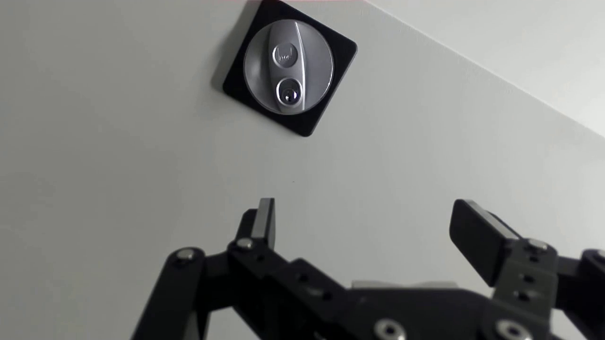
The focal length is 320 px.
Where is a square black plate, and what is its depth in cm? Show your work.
Location: (307, 118)
Edge pixels: (261, 113), (313, 19)
Size in pixels = sqrt((313 - 261)^2 + (113 - 19)^2) = 107 px
True size ≈ 9.5 cm
Depth = focal length * true size / size in pixels = 320 * 9.5 / 107 = 28.4 cm
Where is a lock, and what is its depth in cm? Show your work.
Location: (289, 59)
Edge pixels: (289, 19), (289, 114)
Size in pixels = 114 - 19 = 95 px
True size ≈ 8.3 cm
Depth = focal length * true size / size in pixels = 320 * 8.3 / 95 = 28.0 cm
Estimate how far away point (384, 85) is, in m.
0.295
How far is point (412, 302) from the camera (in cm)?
8.3
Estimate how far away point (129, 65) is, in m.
0.302
